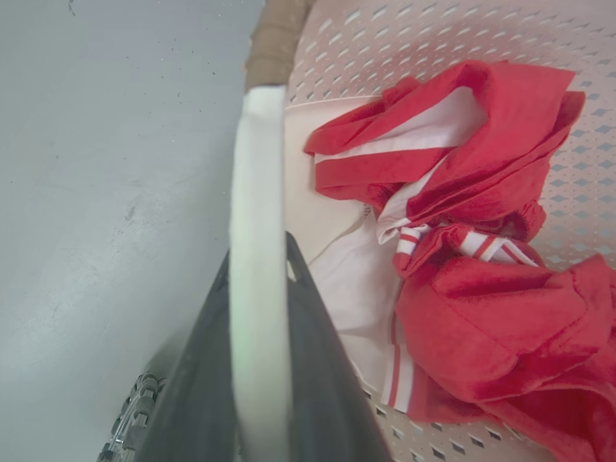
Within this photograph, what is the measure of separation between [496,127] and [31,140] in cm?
52.5

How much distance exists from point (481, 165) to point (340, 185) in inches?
3.53

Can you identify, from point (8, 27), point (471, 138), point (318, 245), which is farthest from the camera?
point (8, 27)

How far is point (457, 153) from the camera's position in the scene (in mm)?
193

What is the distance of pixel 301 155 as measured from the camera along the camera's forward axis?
0.790 ft

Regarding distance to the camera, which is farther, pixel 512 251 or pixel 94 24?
pixel 94 24

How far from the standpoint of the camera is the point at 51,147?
0.387 m

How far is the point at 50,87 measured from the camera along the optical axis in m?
0.378

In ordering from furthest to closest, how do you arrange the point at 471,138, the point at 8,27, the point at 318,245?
the point at 8,27 > the point at 318,245 > the point at 471,138

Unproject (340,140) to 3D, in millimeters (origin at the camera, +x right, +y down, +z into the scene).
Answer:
(23, -65, 228)

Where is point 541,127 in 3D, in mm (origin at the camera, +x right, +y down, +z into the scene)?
(133, -59, 188)

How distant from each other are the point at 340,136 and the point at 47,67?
0.432 meters

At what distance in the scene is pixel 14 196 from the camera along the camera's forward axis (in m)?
0.377

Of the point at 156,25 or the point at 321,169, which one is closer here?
the point at 321,169

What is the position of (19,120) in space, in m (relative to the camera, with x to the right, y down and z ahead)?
(-0.391, -0.151, 0.372)

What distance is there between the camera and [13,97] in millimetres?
366

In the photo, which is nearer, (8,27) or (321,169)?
(321,169)

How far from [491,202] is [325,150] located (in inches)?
4.49

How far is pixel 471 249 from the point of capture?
0.211 m

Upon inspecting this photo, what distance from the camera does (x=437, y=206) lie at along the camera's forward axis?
0.212 meters

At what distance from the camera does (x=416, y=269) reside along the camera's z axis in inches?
8.18

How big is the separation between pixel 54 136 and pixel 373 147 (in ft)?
1.419
